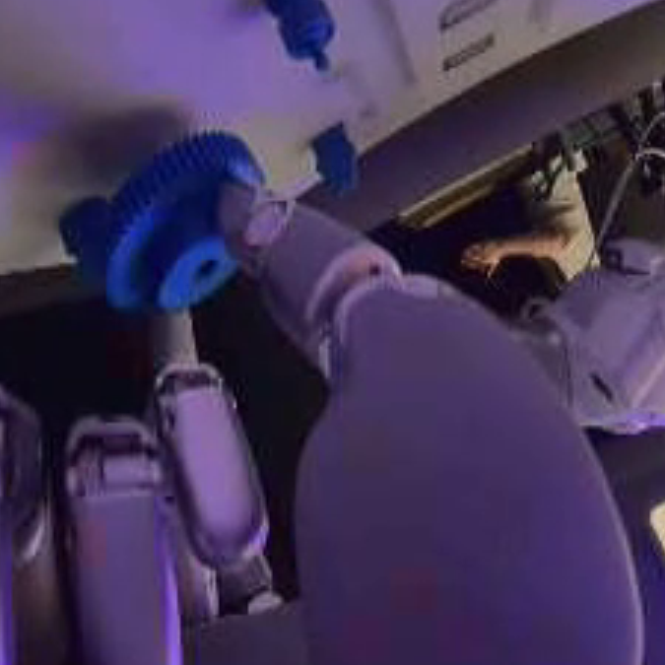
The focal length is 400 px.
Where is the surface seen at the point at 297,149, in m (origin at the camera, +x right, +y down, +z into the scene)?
(-0.017, -0.078, 0.205)

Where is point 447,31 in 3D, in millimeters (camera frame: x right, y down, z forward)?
(48, -96, 142)

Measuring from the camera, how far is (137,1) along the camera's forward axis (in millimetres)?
73

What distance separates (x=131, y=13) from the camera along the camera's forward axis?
74 mm

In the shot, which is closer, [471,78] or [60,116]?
[60,116]

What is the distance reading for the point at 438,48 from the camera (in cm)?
15.4

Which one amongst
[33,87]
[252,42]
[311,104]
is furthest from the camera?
[311,104]

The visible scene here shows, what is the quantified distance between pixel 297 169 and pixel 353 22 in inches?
4.38

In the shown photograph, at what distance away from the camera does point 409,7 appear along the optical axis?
4.62 inches

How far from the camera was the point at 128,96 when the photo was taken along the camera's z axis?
0.099 m

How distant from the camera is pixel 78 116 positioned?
0.302ft

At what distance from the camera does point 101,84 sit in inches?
3.46

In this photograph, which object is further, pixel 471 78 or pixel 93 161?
pixel 471 78

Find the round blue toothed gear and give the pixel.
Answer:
[178, 223]

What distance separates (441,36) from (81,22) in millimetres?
130

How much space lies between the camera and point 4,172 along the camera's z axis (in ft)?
0.287

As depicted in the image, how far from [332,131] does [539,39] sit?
121 millimetres

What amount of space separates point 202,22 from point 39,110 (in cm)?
4.6
